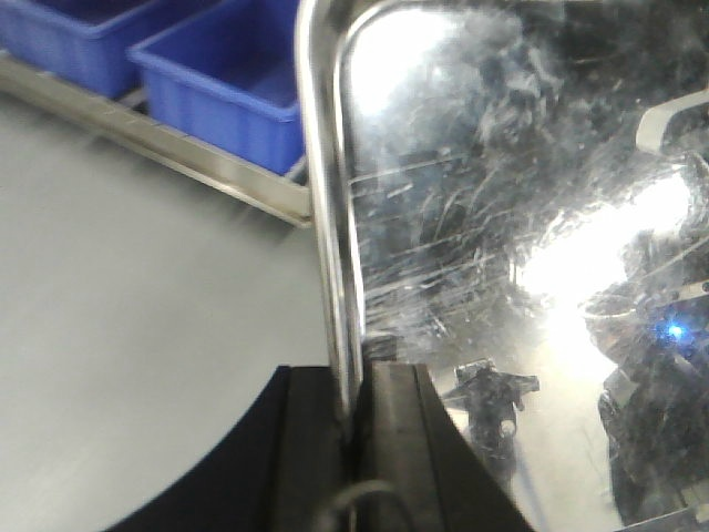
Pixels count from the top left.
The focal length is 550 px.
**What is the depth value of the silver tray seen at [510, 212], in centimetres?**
Roughly 15.8 cm from the viewpoint.

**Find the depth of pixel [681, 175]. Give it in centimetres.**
It's roughly 16.0 cm from the lens.

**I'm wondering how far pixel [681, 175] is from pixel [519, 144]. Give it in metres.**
That's roughly 0.051 m.

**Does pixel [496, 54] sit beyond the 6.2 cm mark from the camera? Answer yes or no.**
yes

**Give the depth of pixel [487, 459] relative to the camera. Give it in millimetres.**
It's 164 mm away.

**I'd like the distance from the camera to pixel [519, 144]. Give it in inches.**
6.0 in from the camera.

